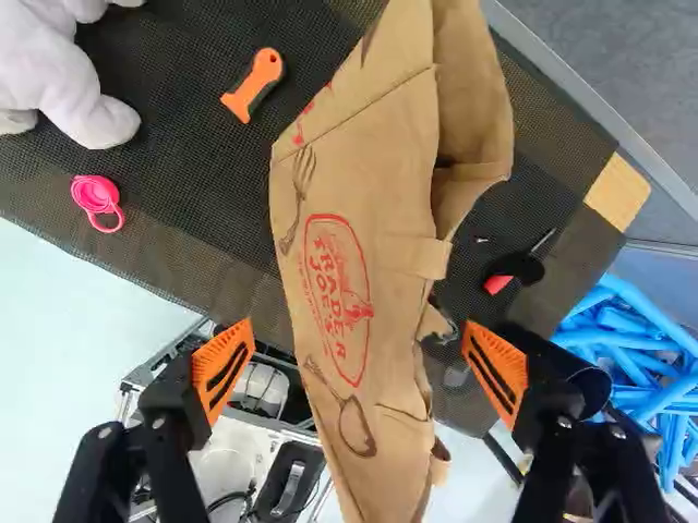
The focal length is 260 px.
Q: farther from camera: the bag at <356, 262> or pixel <642, 226>?
A: pixel <642, 226>
Q: Could you estimate how much farther pixel <597, 280> is from the camera than pixel <575, 13>? Round it.
A: around 18 cm
Q: Estimate, in the real 3D scene, the distance from the bag at <356, 262> to pixel <642, 226>. Round it.
A: around 85 cm
Q: Please compute the straight-line distance between pixel <586, 279> and pixel <575, 13>. Round it.
A: around 42 cm
Q: how far is it pixel <338, 56> to pixel <325, 163>
Round it.
A: around 28 cm
Q: How much farther than pixel <325, 163> is pixel <338, 56> from the camera? Round it.
A: around 17 cm
